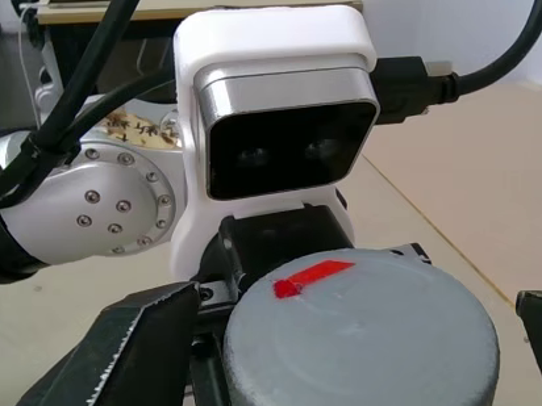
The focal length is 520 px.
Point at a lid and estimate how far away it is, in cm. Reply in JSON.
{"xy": [362, 358], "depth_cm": 8.8}
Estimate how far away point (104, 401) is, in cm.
6.1
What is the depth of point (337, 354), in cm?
8.9
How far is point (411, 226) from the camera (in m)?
0.499
